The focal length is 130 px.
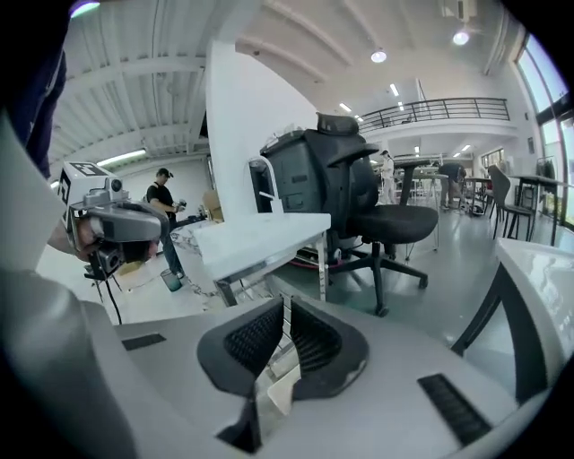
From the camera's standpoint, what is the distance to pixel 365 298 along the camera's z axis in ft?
2.065

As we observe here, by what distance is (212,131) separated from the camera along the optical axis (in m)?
0.792

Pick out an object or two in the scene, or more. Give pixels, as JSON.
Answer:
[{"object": "standing person", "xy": [162, 205]}]

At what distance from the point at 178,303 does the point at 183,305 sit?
113 millimetres

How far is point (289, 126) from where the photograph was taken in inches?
80.29

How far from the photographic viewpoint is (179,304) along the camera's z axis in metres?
1.218

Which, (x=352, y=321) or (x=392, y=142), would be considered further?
(x=392, y=142)

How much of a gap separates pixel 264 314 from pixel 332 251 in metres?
0.943

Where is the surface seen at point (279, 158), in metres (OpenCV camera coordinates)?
(-0.067, -0.555, 0.948)

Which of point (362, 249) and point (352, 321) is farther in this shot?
point (362, 249)

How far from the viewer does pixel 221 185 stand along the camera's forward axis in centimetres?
89.3

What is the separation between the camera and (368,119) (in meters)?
3.771

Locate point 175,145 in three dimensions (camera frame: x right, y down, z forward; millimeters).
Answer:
(-2761, -2107, 2404)

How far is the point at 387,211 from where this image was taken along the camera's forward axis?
0.570 meters

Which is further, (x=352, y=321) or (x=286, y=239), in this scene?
(x=286, y=239)

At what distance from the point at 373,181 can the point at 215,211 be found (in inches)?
74.08

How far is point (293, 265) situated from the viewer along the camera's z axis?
1.126 meters

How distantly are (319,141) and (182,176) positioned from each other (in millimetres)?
3959
